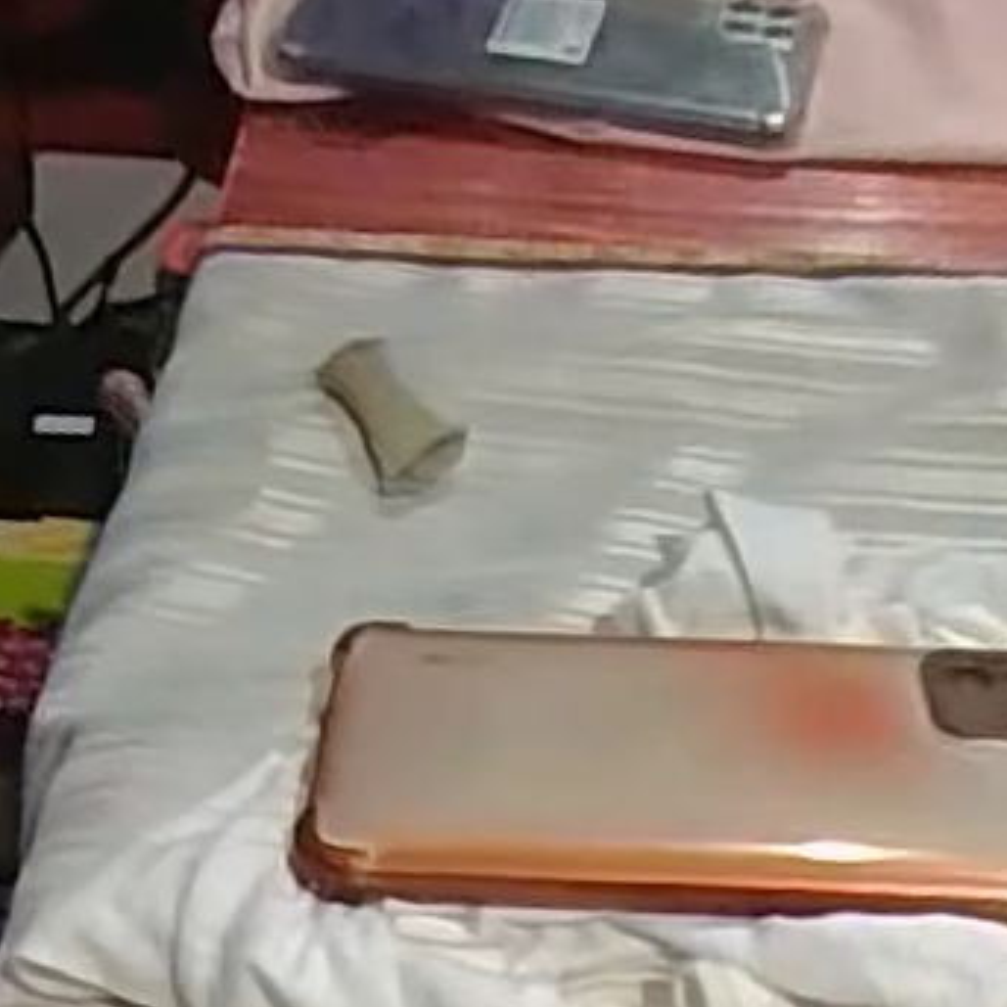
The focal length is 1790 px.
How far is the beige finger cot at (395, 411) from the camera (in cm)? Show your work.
Endpoints: (327, 355), (440, 480)
True size: about 4.1 cm
Size in the image = sqrt((440 - 327)^2 + (480 - 355)^2) = 169 px
Distance = focal length * true size / size in the image = 1790 * 4.1 / 169 = 43.4 cm
